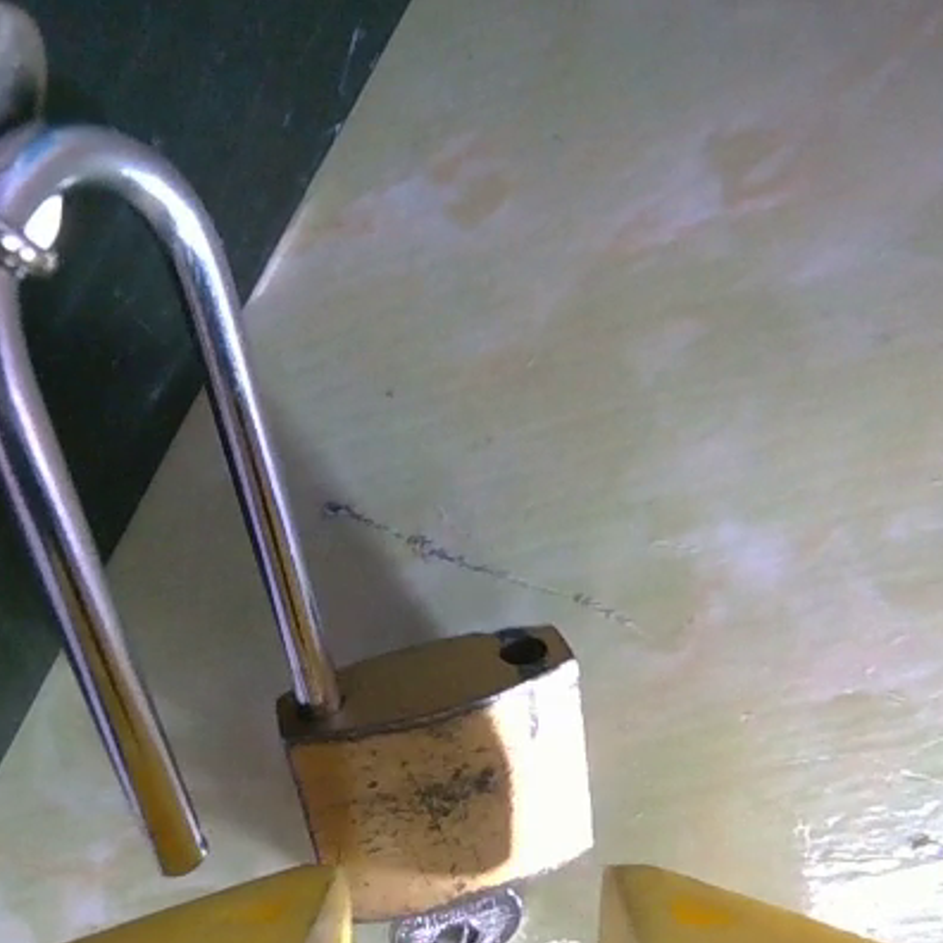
<question>By how much, and which way, is the padlock at (439, 765) off to the side of the gripper? Measure in cm. Digits only. Use signs: + is right.</question>
<answer>-0.3</answer>
<question>Using the camera on my hand, how far up or down is the padlock at (439, 765) from where I point? Measure in cm. Digits only. Count down as positive.</question>
<answer>-1.1</answer>
